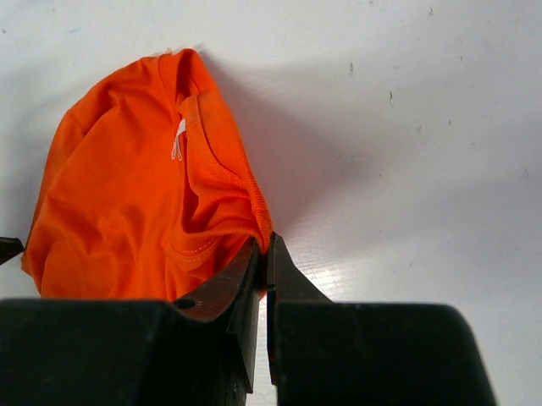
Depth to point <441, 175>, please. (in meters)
It's roughly 0.233 meters from the lens.
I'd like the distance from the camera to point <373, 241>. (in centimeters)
Roughly 25.3 centimeters from the viewpoint.
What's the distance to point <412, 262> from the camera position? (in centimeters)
24.7 centimeters or so.
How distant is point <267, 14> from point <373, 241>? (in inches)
That's roughly 7.5 inches.
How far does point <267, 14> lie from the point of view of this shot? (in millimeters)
Approximately 253 millimeters.
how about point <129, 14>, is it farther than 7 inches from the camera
Yes.
